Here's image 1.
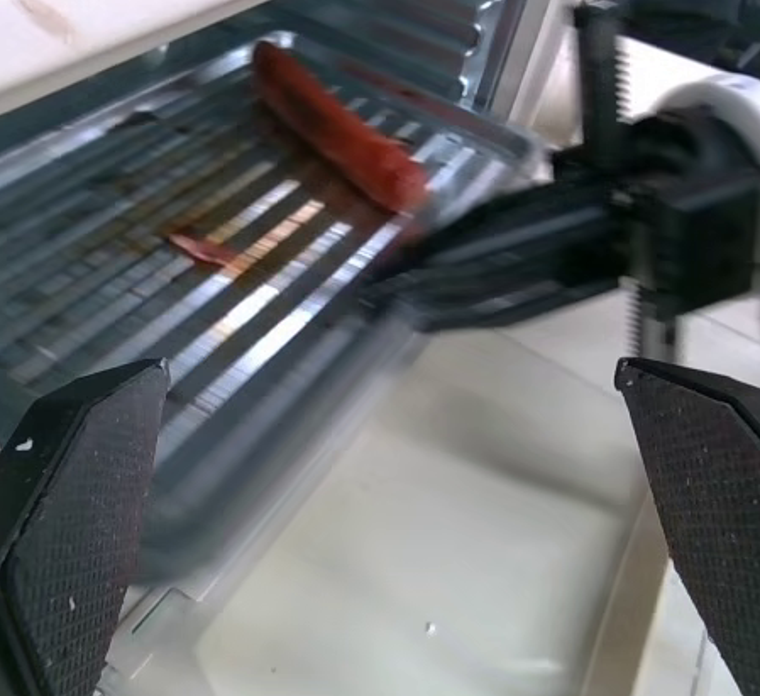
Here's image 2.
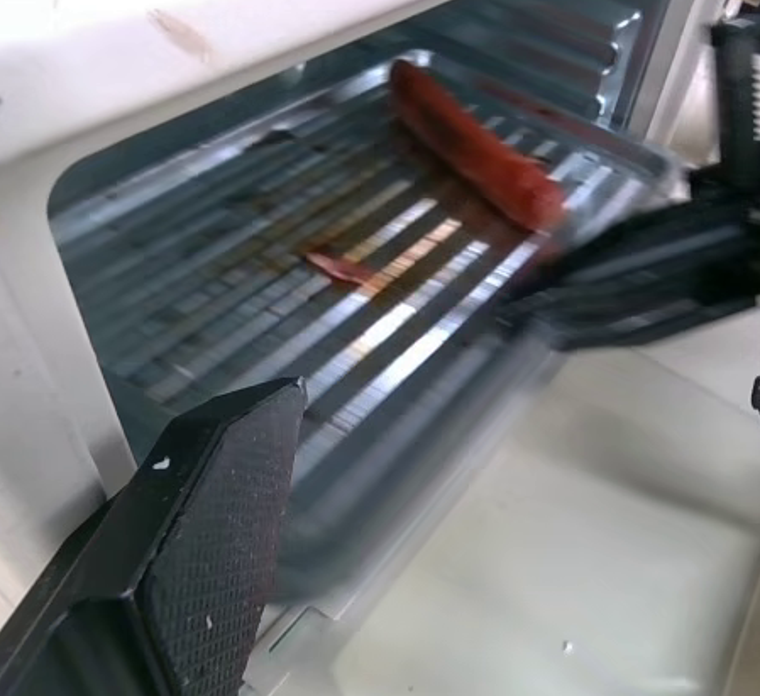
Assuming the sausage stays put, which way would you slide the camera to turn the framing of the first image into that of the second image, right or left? left
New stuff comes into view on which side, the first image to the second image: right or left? left
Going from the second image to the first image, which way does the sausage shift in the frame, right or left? left
